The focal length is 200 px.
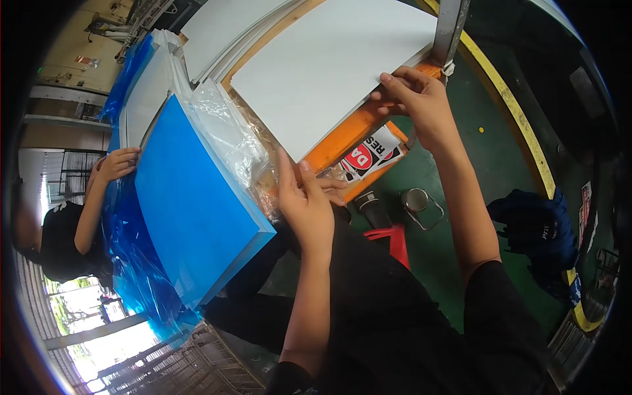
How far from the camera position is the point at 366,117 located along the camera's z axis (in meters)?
0.278

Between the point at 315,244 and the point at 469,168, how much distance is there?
0.239m

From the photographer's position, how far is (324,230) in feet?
0.889

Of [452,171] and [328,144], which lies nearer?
[452,171]

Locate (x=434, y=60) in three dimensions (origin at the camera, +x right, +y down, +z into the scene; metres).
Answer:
(0.191, -0.237, 0.231)

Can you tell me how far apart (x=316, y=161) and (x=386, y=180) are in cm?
71.2

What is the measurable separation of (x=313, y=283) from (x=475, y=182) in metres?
0.279

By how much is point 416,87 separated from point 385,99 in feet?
0.180

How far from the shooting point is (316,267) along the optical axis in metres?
0.279

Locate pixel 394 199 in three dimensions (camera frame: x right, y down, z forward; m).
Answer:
(0.368, -0.021, 0.939)

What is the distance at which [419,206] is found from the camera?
742 millimetres

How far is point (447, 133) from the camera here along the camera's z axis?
198 millimetres

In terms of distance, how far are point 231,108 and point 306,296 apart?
34.4 cm

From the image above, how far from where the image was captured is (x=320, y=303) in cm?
29.6

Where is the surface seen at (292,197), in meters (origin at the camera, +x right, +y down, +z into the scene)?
(-0.035, -0.008, 0.270)

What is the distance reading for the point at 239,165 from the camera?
0.264m

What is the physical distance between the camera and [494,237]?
0.806ft

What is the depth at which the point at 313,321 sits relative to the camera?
0.299 metres

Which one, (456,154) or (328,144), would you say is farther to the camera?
(328,144)

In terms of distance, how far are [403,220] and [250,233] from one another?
865mm
